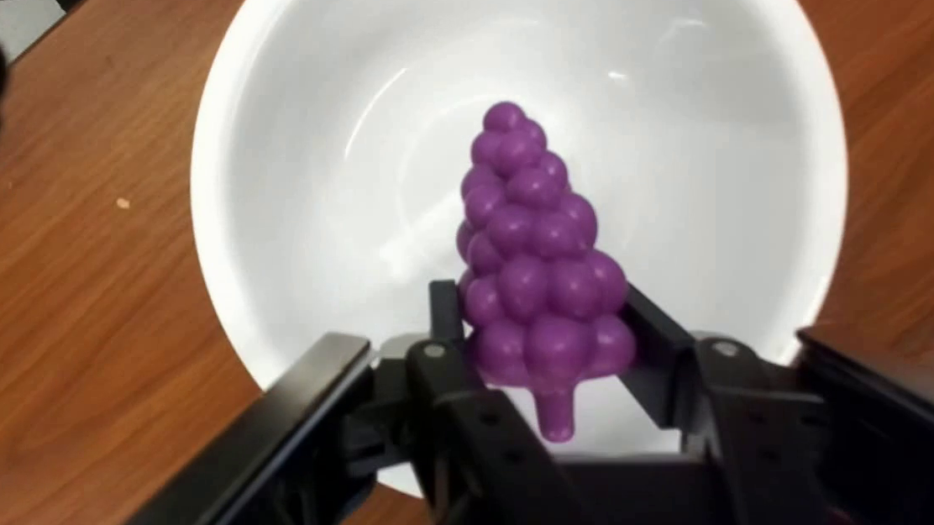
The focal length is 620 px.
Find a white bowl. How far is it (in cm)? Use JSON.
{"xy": [299, 165], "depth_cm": 24.3}
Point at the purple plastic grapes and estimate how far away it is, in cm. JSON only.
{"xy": [538, 240], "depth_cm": 13.8}
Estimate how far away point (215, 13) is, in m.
0.253
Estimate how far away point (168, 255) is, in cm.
26.6
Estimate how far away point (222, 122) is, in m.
0.204
